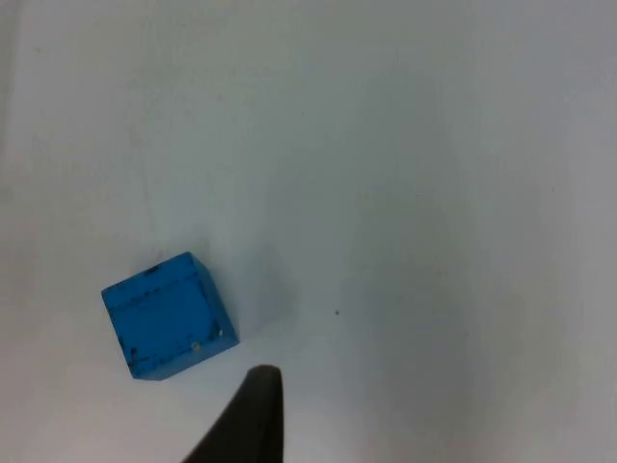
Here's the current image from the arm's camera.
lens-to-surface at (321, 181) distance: 37 centimeters
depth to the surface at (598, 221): 35 centimeters
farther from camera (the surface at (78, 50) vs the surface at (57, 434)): the surface at (78, 50)
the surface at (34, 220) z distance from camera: 37 centimeters
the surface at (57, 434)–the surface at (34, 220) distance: 13 centimeters
